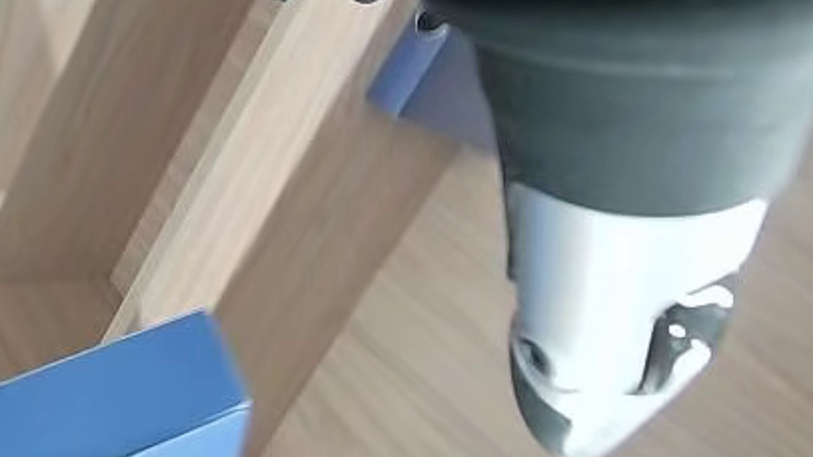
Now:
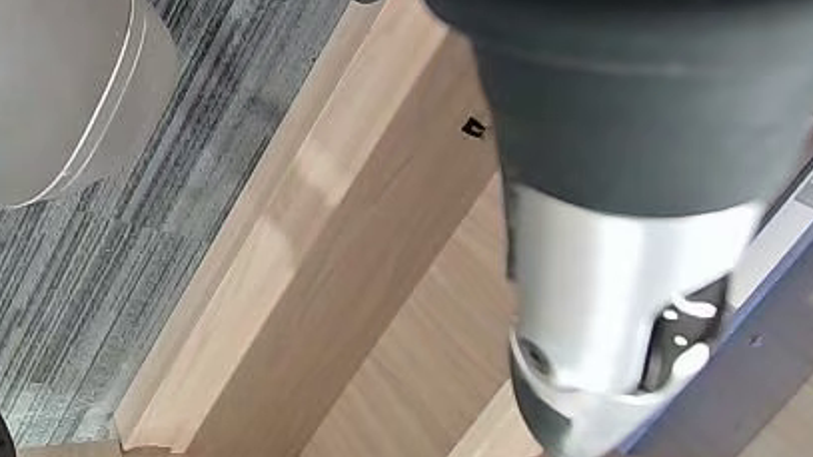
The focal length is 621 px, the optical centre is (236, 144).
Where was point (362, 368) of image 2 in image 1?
[167, 173]
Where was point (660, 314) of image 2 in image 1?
on the gripper
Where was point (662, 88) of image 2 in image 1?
on the gripper
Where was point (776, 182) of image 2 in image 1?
on the gripper
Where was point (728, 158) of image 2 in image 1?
on the gripper
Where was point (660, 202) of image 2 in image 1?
on the gripper
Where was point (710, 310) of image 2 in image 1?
on the gripper
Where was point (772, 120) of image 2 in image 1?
on the gripper
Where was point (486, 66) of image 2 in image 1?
on the gripper
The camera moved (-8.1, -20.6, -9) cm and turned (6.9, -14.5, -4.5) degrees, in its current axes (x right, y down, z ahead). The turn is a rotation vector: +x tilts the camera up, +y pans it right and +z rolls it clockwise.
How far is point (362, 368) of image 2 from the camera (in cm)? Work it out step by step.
Match in image 1: (167, 173)
Lens distortion: small
Corrected for the turn = (167, 173) rotated by (-6.9, 14.5, 4.5) degrees = (320, 250)
Parallax in y = 250 − 368 = -118 px
Pixels from centre = 250 − 144 = 106 px
Depth = (focal length × move down − pixels from centre × move ahead) ÷ parallax = (621 × (-20.6) − 106 × (-9)) ÷ (-118) = (-12792.6 − (-954)) ÷ (-118) = -11838.6 ÷ (-118) = 100.3 cm
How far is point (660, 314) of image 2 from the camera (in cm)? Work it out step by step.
Match in image 1: it moves with the camera, so can't triangulate
Depth ≈ 6.5 cm
